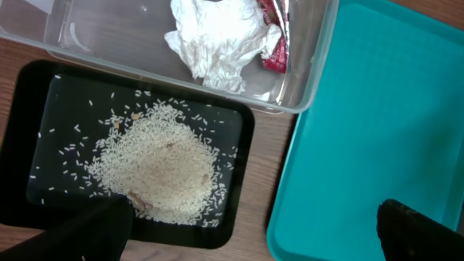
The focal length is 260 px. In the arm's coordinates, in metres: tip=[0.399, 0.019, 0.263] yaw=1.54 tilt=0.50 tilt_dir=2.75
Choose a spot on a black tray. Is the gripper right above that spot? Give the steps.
Black tray: at (24, 212)
Spot straight below the gripper: (218, 143)
Offset right in the picture ~ -0.234 m
Offset up in the picture ~ -0.082 m
Picture right, in the arm's axes = (cos(yaw), sin(yaw)) = (cos(1.54), sin(1.54)) = (0.031, 1.000)
Picture up, in the arm's axes = (-sin(yaw), cos(yaw)) = (-1.000, 0.031)
Move = offset right * picture right + offset up * picture up = -0.234 * (0.031, 1.000) + (-0.082) * (-1.000, 0.031) = (0.075, -0.237) m
New position = tip + move = (0.399, 0.019) + (0.075, -0.237) = (0.474, -0.218) m
Distance to move = sqrt(0.075**2 + (-0.237)**2) = 0.249 m
Lined up (within 0.02 m)? 0.249 >= 0.02, so no
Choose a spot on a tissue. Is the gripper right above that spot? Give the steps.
Tissue: at (222, 36)
Spot straight below the gripper: (218, 143)
Offset right in the picture ~ 0.001 m
Offset up in the picture ~ 0.139 m
Picture right, in the arm's axes = (cos(yaw), sin(yaw)) = (cos(1.54), sin(1.54)) = (0.031, 1.000)
Picture up, in the arm's axes = (-sin(yaw), cos(yaw)) = (-1.000, 0.031)
Move = offset right * picture right + offset up * picture up = 0.001 * (0.031, 1.000) + 0.139 * (-1.000, 0.031) = (-0.139, 0.005) m
New position = tip + move = (0.399, 0.019) + (-0.139, 0.005) = (0.260, 0.024) m
Distance to move = sqrt((-0.139)**2 + 0.005**2) = 0.139 m
Lined up (within 0.02 m)? 0.139 >= 0.02, so no
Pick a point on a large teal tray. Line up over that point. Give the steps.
Large teal tray: at (388, 128)
Spot straight below the gripper: (218, 143)
Offset right in the picture ~ 0.262 m
Offset up in the picture ~ 0.022 m
Picture right, in the arm's axes = (cos(yaw), sin(yaw)) = (cos(1.54), sin(1.54)) = (0.031, 1.000)
Picture up, in the arm's axes = (-sin(yaw), cos(yaw)) = (-1.000, 0.031)
Move = offset right * picture right + offset up * picture up = 0.262 * (0.031, 1.000) + 0.022 * (-1.000, 0.031) = (-0.014, 0.263) m
New position = tip + move = (0.399, 0.019) + (-0.014, 0.263) = (0.385, 0.282) m
Distance to move = sqrt((-0.014)**2 + 0.263**2) = 0.263 m
Lined up before moving (within 0.02 m)? 0.263 >= 0.02, so no
